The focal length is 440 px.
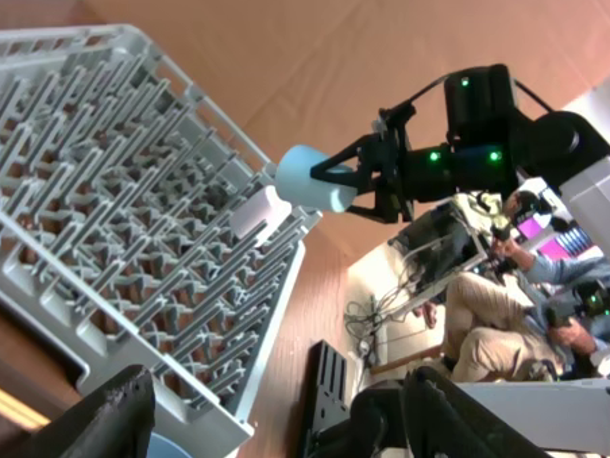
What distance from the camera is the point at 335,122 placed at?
0.91 m

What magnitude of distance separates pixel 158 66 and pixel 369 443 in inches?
26.10

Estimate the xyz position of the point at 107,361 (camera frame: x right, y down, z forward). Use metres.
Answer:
(-0.173, 0.116, 0.372)

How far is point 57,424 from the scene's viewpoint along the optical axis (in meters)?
0.06

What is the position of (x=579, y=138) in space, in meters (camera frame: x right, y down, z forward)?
(0.247, -0.081, 0.406)

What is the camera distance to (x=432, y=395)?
0.272 feet

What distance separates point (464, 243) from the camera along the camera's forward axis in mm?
3204

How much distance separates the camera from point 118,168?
23.50 inches

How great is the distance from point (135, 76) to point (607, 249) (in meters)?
0.70

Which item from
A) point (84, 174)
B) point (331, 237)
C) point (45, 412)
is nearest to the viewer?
point (45, 412)

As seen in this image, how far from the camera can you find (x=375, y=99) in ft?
2.88

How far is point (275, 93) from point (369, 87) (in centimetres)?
18.8

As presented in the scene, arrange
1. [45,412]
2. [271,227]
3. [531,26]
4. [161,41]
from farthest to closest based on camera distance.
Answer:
[161,41], [531,26], [271,227], [45,412]

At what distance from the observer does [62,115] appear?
470mm

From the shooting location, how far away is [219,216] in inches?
27.24

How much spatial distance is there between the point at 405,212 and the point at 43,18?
0.68 meters

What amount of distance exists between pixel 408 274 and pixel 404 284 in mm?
84

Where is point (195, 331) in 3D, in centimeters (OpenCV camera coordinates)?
(-12.3, 11.4, 48.0)

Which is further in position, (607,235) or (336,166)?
(336,166)

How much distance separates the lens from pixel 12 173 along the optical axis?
1.554 ft

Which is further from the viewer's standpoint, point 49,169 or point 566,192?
point 49,169

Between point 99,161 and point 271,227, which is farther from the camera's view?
point 271,227

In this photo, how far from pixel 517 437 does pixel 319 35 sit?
871 millimetres
